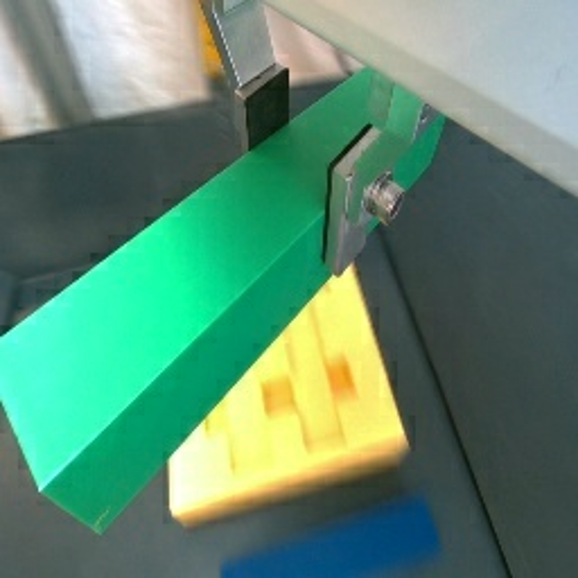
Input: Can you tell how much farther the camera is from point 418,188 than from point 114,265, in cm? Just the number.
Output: 37.0
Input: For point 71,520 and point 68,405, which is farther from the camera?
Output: point 71,520
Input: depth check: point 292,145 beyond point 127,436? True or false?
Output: true
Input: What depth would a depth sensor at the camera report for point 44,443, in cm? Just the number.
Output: 8.7
